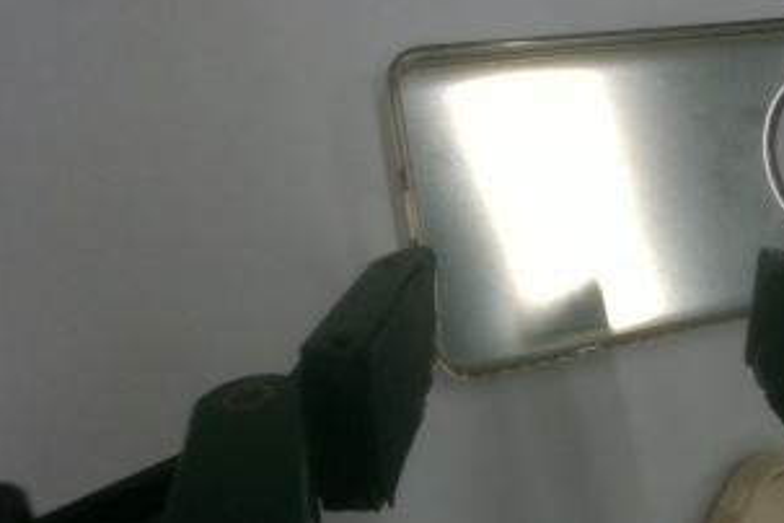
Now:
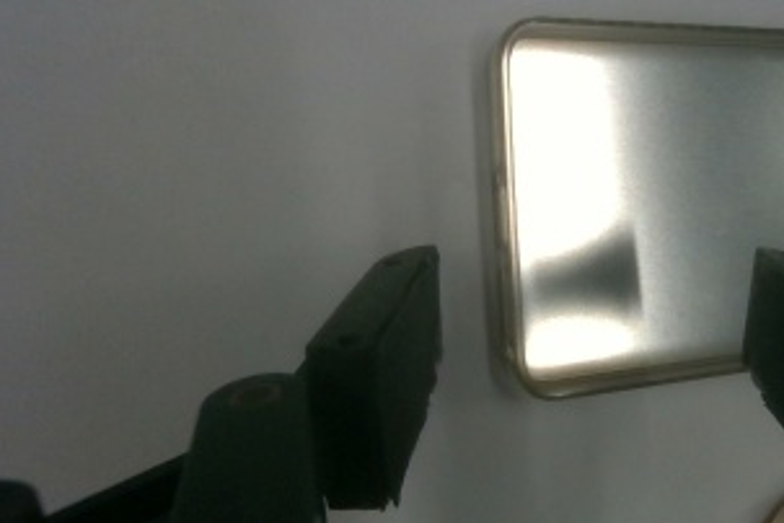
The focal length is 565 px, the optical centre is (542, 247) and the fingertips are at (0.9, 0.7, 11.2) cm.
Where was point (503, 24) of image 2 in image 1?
[392, 57]
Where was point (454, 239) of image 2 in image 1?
[375, 241]
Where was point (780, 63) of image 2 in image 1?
[656, 59]
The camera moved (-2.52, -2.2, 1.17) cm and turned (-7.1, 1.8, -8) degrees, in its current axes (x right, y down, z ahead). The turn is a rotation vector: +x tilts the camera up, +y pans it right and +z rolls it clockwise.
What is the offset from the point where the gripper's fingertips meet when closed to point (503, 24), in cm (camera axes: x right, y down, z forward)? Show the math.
Same point in image 1: (392, 57)
Lens distortion: small
With the camera's turn undone = (392, 57) rotated by (7.1, -1.8, 8) degrees = (399, -49)
Shift in x = 399 − 503 = -104 px
Pixels from centre = 399 − 542 = -143 px
Depth = (focal length × move right − pixels from centre × move ahead) ÷ shift = (565 × (-2.52) − (-143) × 1.17) ÷ (-104) = (-1423.8 − (-167.31)) ÷ (-104) = -1256.49 ÷ (-104) = 12.1 cm
Right of the camera = (x − centre x) × depth ÷ focal length = (503 − 542) × 12.1 ÷ 565 = -0.8 cm
Down from the camera = (y − centre y) × depth ÷ focal length = (24 − 247) × 12.1 ÷ 565 = -4.8 cm
From the fingertips = (right, down, depth) − fingertips = (-0.8, -4.8, 12.1) − (0.9, 0.7, 11.2) = (-1.7, -5.5, 0.9) cm
Between the fingers? no
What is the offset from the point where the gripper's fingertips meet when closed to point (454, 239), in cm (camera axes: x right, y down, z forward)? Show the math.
Same point in image 1: (375, 241)
Lens distortion: small
With the camera's turn undone = (375, 241) rotated by (7.1, -1.8, 8) degrees = (361, 145)
Shift in y = 145 − 239 = -94 px
Pixels from centre = 145 − 247 = -102 px
Depth = (focal length × move down − pixels from centre × move ahead) ÷ shift = (565 × (-2.2) − (-102) × 1.17) ÷ (-94) = (-1243 − (-119.34)) ÷ (-94) = -1123.66 ÷ (-94) = 12.0 cm
Right of the camera = (x − centre x) × depth ÷ focal length = (454 − 542) × 12.0 ÷ 565 = -1.9 cm
Down from the camera = (y − centre y) × depth ÷ focal length = (239 − 247) × 12.0 ÷ 565 = -0.2 cm
From the fingertips = (right, down, depth) − fingertips = (-1.9, -0.2, 12.0) − (0.9, 0.7, 11.2) = (-2.8, -0.9, 0.8) cm
Between the fingers? maybe
